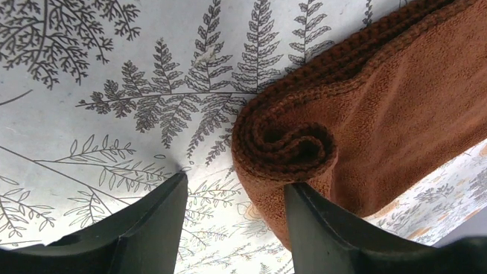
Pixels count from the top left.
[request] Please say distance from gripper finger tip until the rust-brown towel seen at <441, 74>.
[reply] About 0.12 metres straight-line.
